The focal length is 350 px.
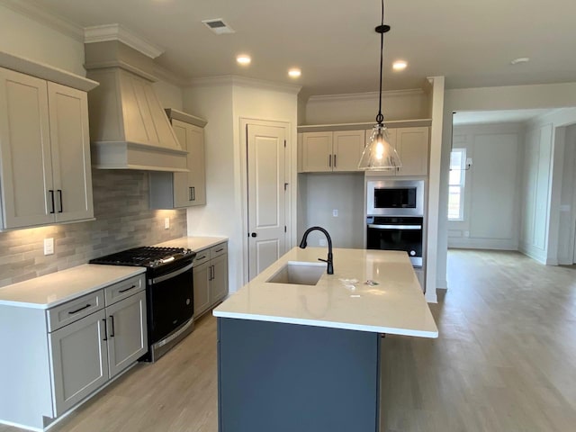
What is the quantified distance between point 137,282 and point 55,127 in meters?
1.30

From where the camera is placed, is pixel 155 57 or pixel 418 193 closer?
pixel 155 57

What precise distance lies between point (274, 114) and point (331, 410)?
12.3ft

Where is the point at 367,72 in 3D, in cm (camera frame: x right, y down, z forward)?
(95, -171, 415)

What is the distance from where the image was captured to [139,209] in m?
3.75

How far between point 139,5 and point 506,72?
13.2ft

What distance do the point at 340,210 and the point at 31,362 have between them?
4.18 metres

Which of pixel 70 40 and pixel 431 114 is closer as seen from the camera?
pixel 70 40

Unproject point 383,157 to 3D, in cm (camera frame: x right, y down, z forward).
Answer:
(73, -44, 265)

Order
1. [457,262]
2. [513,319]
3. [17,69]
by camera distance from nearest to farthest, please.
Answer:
1. [17,69]
2. [513,319]
3. [457,262]

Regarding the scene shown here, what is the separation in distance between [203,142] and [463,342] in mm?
3744

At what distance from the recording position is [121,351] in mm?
2713

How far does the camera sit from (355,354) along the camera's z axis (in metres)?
1.74

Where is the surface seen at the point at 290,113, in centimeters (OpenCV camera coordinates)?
(3, -140, 479)

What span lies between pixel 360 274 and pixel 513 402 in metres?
1.46

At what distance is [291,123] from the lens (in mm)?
4797

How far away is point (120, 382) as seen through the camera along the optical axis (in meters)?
2.80

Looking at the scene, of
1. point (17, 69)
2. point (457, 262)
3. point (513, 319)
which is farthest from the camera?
point (457, 262)

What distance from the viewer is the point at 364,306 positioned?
192 cm

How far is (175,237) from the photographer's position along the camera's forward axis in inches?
173

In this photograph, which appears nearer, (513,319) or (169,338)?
(169,338)

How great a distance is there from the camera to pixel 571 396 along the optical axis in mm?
2645

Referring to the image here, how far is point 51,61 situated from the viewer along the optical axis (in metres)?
2.76
